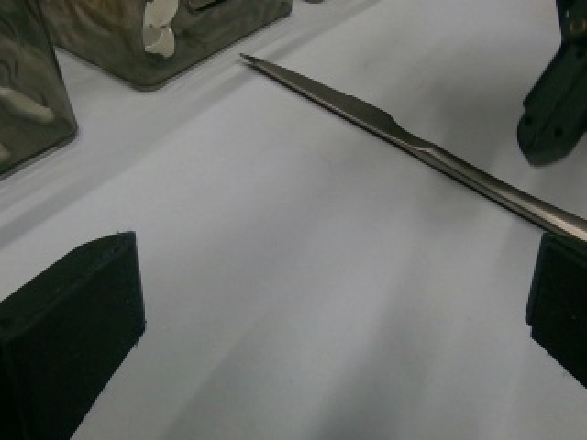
measured distance the knife located at (424, 153) to the spot at pixel (103, 294) (inches):
6.8
estimated depth of the knife located at (424, 153) (inches):
8.0
more distant of the spot at pixel (241, 308) / the spot at pixel (411, 233):
spot at pixel (411, 233)
camera distance difference the spot at pixel (389, 384) vs the spot at pixel (103, 294) (inches):
2.3
measured depth of the spot at pixel (222, 125) (inches):
8.1
est. distance the spot at pixel (222, 125) to the spot at pixel (389, 384) (inches):
5.7
